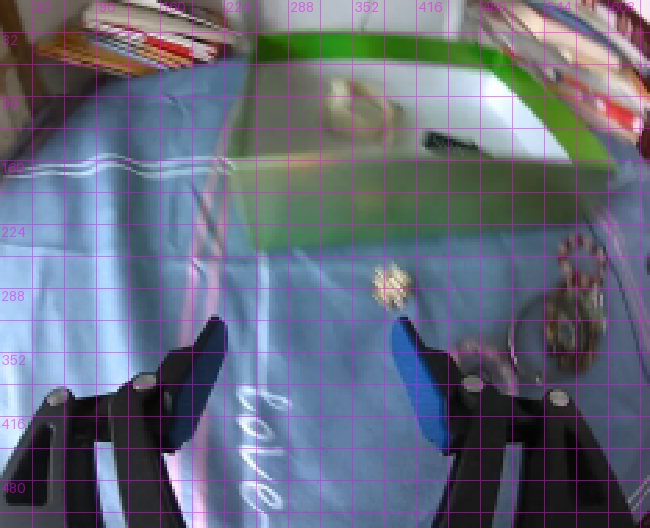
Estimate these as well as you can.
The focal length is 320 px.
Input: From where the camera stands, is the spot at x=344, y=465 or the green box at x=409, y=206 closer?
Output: The spot at x=344, y=465, I think.
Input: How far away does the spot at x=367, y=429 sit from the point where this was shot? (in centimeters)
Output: Depth: 14.3 centimetres.
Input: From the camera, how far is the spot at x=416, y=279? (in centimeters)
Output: It's about 18.9 centimetres away.
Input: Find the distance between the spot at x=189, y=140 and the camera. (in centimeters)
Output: I'd say 25.6 centimetres.
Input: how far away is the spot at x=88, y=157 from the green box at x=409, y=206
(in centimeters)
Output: Roughly 31.2 centimetres in a straight line.
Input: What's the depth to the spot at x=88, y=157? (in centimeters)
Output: The spot at x=88, y=157 sits about 24.5 centimetres away.
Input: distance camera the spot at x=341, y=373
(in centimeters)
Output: I'd estimate 15.8 centimetres.
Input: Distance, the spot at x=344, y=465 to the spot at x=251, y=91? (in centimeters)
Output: 24.7 centimetres
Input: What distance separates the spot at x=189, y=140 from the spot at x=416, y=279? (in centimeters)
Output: My estimate is 23.0 centimetres.
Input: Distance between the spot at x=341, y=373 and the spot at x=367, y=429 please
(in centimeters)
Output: That's roughly 3.3 centimetres.
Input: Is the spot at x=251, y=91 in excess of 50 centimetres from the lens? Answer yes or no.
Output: no
